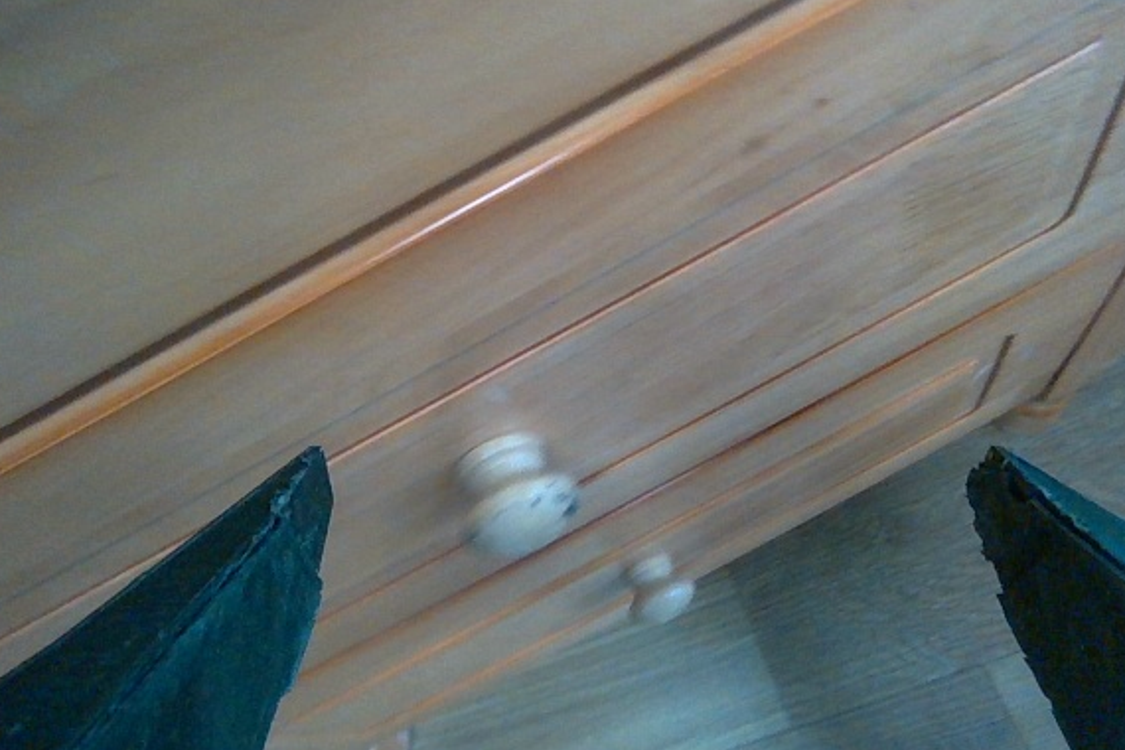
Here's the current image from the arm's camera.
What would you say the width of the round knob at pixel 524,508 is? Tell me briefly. The round knob at pixel 524,508 is roughly 0.020 m across.
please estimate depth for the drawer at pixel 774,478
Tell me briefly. The estimated depth of the drawer at pixel 774,478 from the camera is 0.262 m.
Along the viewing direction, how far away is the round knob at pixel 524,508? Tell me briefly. The z-distance from the camera to the round knob at pixel 524,508 is 0.154 m.
